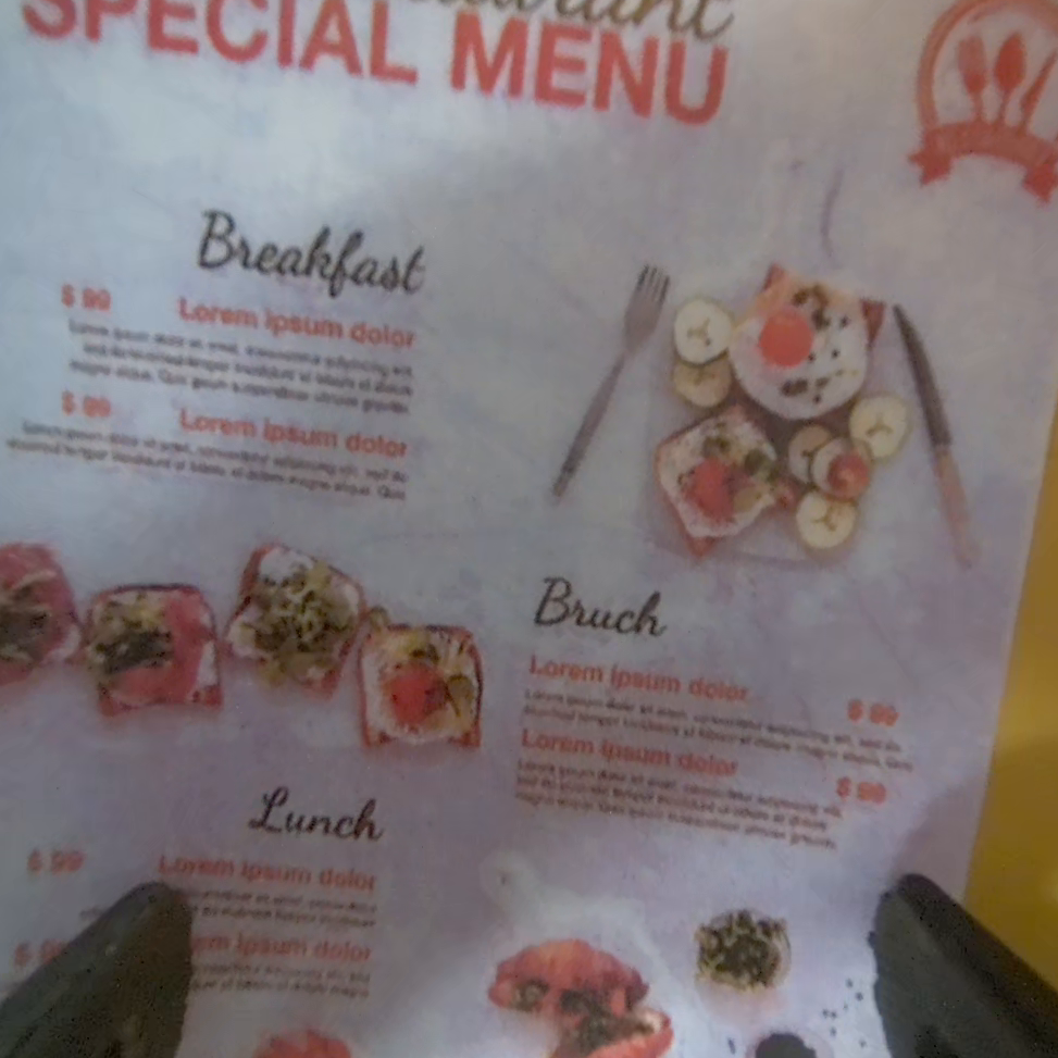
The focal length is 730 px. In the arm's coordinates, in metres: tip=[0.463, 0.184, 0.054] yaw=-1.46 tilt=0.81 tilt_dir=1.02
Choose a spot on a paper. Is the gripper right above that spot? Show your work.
Paper: pixel (515, 254)
Where the gripper would land: (563, 924)
Offset right in the picture ≈ -0.001 m
Offset up in the picture ≈ 0.083 m
Picture right, in the arm's axes = (cos(yaw), sin(yaw)) = (cos(-1.46), sin(-1.46)) = (0.111, -0.994)
Picture up, in the arm's axes = (-sin(yaw), cos(yaw)) = (0.994, 0.111)
Move = offset right × picture right + offset up × picture up = -0.001 × (0.111, -0.994) + 0.083 × (0.994, 0.111) = (0.082, 0.010) m
Target = tip + move = (0.463, 0.184) + (0.082, 0.010) = (0.545, 0.194) m
Distance to move = √(0.082² + 0.010²) = 0.083 m
Lined up (within 0.02 m)? 0.083 ≥ 0.02, so no
